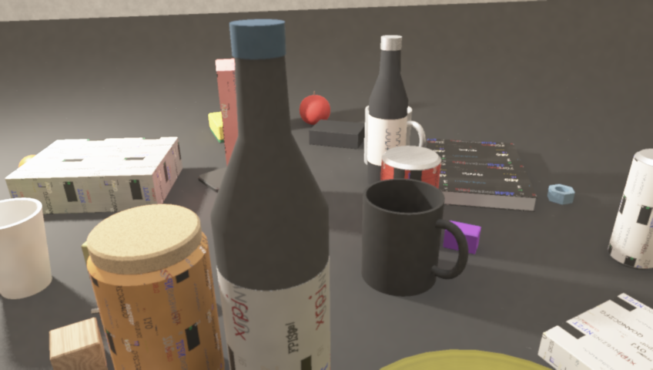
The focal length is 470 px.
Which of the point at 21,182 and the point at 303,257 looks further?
the point at 21,182

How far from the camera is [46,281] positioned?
53.7 centimetres

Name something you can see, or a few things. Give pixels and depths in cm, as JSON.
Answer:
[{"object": "cup", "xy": [23, 249], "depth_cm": 49.8}, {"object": "bottle", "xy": [386, 108], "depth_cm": 70.5}, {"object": "box", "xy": [337, 134], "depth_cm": 92.3}]

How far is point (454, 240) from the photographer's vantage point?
0.592 m

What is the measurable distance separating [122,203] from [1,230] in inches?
8.72

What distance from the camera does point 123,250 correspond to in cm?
32.4

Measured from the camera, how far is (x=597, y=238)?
0.620 m

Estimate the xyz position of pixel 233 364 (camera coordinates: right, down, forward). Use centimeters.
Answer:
(-6.5, 12.6, 33.3)

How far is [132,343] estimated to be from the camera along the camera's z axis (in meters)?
0.344

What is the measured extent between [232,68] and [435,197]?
0.299 m

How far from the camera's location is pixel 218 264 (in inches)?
11.92

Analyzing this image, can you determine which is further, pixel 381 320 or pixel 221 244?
pixel 381 320

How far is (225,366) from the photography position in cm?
43.0

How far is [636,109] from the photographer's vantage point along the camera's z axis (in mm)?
1150

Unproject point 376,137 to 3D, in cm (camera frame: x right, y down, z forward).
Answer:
(7.7, -7.3, 73.2)

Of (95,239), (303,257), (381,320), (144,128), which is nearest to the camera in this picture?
(303,257)

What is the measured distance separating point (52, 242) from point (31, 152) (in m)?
0.397
